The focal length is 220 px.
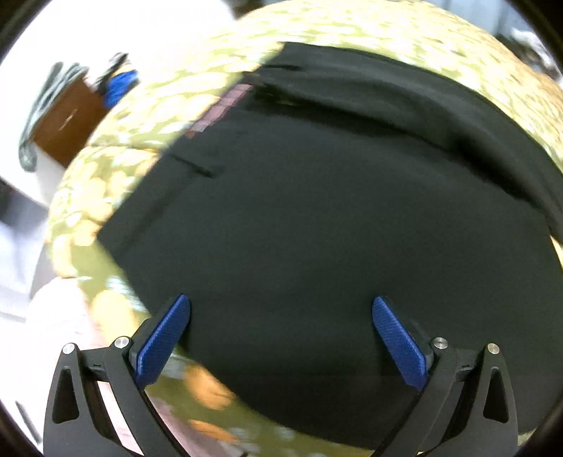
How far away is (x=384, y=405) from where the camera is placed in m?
0.077

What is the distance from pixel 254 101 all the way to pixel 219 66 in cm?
14.9

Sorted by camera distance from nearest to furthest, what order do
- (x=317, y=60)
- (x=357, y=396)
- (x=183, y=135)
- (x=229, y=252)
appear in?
(x=357, y=396) < (x=229, y=252) < (x=183, y=135) < (x=317, y=60)

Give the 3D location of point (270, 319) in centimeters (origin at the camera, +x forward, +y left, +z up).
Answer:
(10.5, 0.6, -4.6)

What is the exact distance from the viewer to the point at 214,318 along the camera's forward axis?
0.355ft

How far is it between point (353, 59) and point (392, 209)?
21.5 cm

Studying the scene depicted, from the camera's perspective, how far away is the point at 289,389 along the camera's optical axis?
0.090 m

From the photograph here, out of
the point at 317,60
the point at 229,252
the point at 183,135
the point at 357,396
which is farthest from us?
the point at 317,60

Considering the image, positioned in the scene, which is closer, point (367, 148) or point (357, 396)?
point (357, 396)

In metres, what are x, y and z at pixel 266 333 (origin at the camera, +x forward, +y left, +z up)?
(0.102, 0.007, -0.053)

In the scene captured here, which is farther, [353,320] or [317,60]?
[317,60]

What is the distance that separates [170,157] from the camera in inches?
6.11

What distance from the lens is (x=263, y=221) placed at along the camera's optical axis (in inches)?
5.02

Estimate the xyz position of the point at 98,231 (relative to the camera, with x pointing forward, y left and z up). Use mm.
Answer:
(130, 146, -2)

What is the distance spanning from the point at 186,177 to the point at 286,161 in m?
0.073

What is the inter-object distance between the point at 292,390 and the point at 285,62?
0.302m

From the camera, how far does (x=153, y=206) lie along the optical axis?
138 mm

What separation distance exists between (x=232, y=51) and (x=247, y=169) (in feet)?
0.925

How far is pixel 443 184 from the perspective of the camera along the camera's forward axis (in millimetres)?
121

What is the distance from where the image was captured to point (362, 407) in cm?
7.9

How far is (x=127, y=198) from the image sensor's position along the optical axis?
142 mm

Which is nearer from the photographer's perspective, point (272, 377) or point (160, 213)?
point (272, 377)

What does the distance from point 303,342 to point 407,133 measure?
6.38 inches
